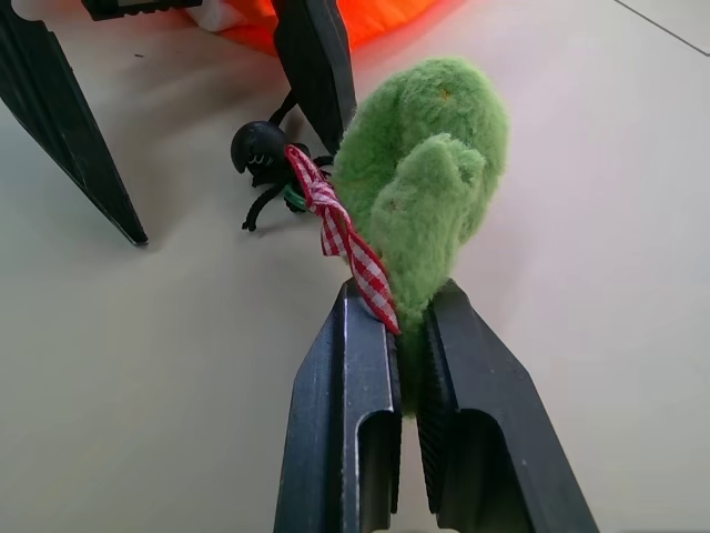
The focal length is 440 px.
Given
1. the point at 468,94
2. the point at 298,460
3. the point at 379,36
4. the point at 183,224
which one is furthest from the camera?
the point at 379,36

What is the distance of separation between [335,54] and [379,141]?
53mm

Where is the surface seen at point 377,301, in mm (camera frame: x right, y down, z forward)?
(5, 6, 72)

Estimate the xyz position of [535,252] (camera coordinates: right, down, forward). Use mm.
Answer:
(53, -4, 124)

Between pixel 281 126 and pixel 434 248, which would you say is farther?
pixel 281 126

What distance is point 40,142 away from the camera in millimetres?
107

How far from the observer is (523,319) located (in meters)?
0.11

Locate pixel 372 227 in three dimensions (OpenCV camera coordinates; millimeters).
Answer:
(4, -7, 78)

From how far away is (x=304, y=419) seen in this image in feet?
0.20

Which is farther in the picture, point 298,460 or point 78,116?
point 78,116

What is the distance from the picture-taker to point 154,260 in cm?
11.6

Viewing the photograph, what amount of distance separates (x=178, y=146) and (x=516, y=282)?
11.1 cm

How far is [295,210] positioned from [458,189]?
0.07 metres

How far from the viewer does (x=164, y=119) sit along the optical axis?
0.14m

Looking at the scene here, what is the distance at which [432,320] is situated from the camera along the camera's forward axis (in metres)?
0.07

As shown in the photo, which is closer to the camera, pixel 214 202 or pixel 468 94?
pixel 468 94

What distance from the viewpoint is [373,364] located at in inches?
2.53

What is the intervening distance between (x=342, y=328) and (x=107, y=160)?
3.20 inches

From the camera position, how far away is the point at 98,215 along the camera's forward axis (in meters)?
0.12

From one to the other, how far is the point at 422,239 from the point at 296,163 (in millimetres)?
44

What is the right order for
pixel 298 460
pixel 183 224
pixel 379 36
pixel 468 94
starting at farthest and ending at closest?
pixel 379 36 → pixel 183 224 → pixel 468 94 → pixel 298 460

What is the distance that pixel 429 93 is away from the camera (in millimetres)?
85
